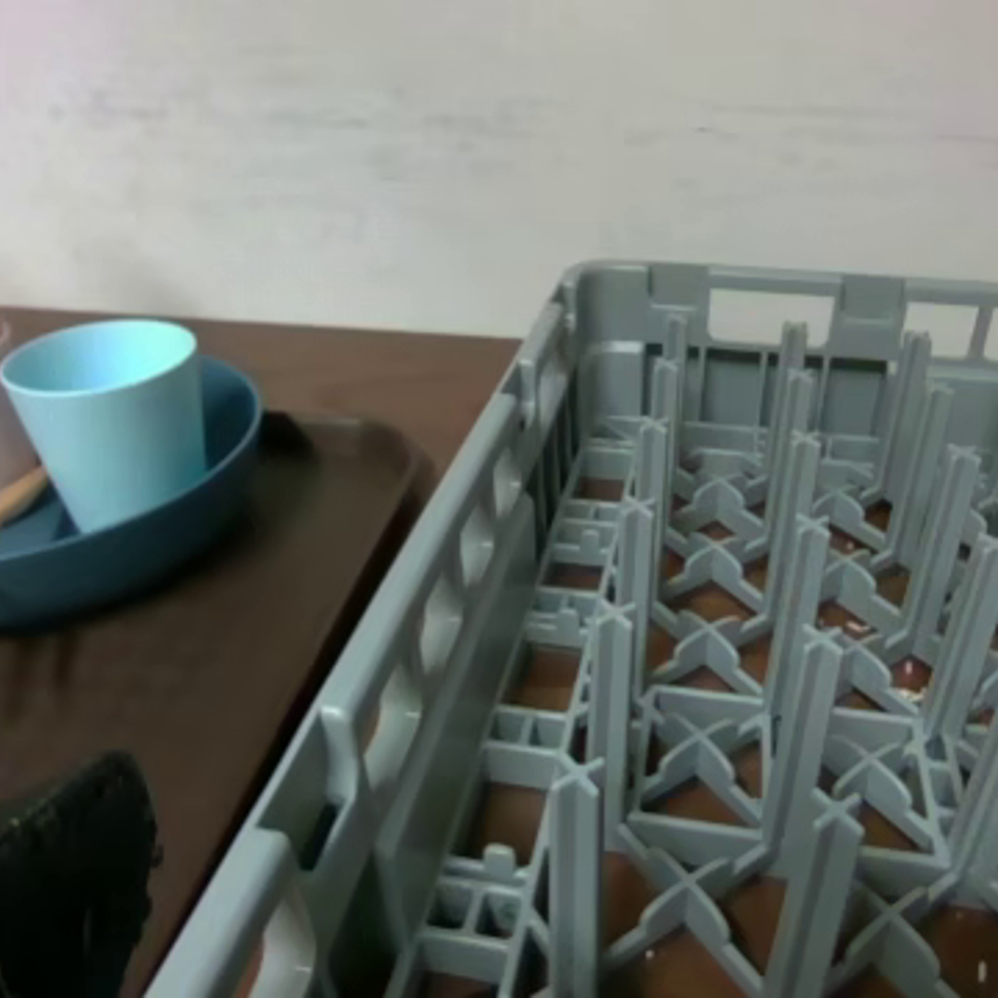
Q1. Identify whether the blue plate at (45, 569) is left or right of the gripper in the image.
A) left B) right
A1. A

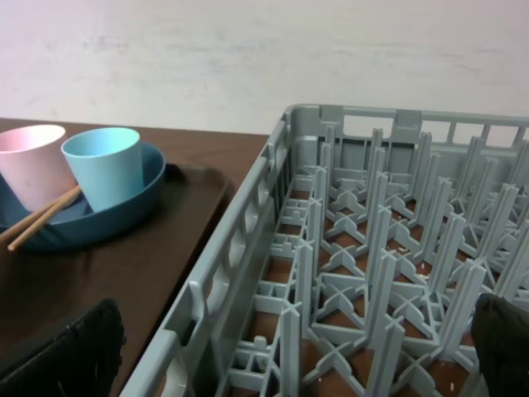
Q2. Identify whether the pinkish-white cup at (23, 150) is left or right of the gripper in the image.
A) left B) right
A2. A

